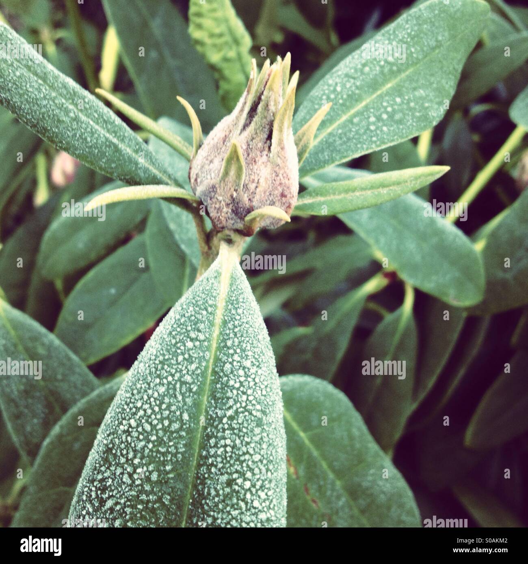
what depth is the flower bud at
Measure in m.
~0.220 metres
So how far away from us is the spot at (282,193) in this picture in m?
~0.225 metres
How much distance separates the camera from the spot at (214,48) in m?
~0.297 metres
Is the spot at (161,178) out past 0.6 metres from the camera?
no
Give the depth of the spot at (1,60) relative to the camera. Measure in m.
~0.210 metres
